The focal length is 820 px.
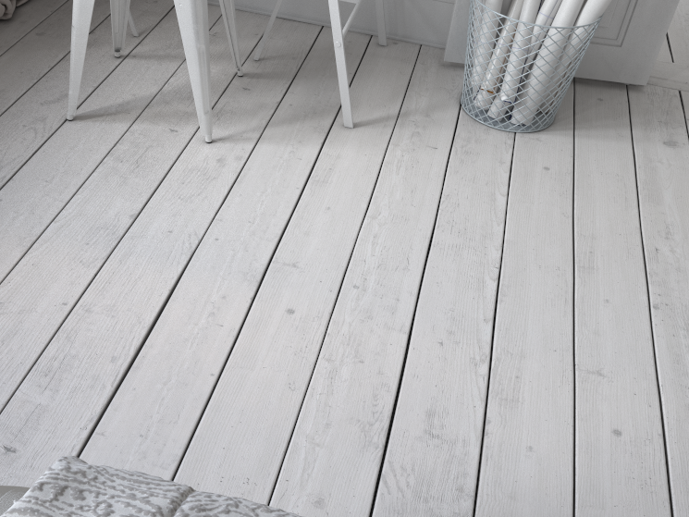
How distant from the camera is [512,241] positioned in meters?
2.04

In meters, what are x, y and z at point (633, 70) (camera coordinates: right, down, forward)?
(0.93, -0.61, 2.68)

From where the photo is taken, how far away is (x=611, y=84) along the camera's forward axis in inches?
108

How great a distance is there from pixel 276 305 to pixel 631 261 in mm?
894

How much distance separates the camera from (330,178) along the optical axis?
2.16m

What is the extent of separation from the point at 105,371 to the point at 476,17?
1416 millimetres

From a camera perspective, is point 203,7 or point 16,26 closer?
point 203,7

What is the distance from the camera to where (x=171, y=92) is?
2.41 metres

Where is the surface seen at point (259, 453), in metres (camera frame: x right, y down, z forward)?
(-0.15, 0.35, 1.47)

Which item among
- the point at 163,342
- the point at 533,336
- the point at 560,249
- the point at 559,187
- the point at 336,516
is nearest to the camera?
the point at 336,516

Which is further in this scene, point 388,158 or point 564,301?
point 388,158

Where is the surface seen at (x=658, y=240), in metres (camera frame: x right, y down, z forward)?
(0.80, -0.04, 2.11)

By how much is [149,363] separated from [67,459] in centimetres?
83

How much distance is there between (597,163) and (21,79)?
1.68m

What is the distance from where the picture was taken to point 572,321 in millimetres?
1837

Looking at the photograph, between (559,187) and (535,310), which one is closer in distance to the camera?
(535,310)

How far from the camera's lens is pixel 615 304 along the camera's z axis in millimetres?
1897

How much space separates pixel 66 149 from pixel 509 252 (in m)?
1.17

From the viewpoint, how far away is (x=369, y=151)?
228cm

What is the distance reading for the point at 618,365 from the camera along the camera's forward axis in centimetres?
175

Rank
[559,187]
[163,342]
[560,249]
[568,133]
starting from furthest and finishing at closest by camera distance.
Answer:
[568,133] > [559,187] > [560,249] > [163,342]

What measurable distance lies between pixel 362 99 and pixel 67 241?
3.41ft

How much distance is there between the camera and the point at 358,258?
6.30ft
